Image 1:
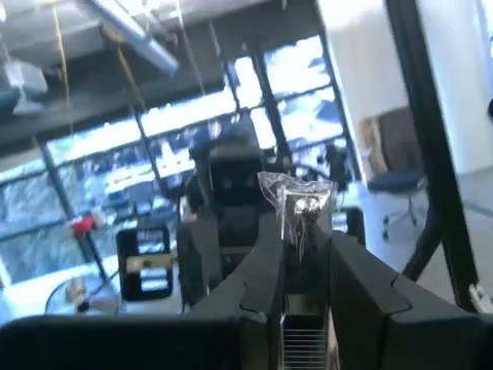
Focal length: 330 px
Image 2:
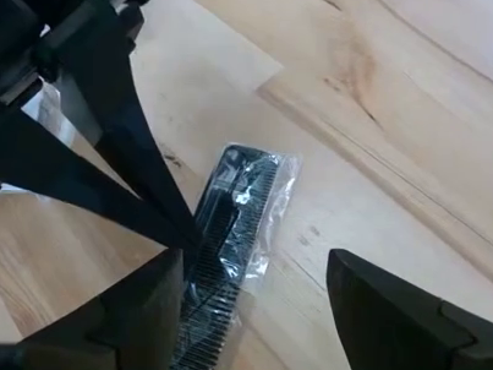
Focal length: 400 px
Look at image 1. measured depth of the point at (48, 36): 373 cm
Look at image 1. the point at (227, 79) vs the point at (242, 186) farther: the point at (227, 79)
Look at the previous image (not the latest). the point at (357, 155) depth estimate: 359 cm
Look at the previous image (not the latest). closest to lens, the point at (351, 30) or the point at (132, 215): the point at (351, 30)
